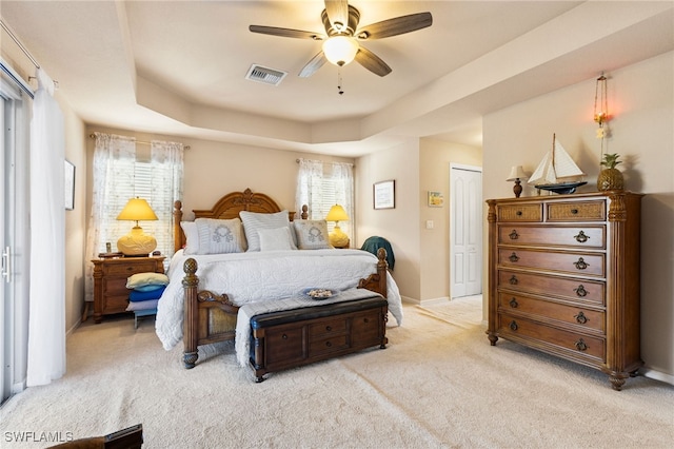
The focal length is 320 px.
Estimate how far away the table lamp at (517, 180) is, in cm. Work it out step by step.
Edge pixels: (522, 166), (513, 192)
True size ≈ 27.2 cm
Size in pixels = sqrt((522 - 513)^2 + (192 - 166)^2) = 28 px
Depth = focal length * true size / size in pixels = 320 * 27.2 / 28 = 310.9 cm
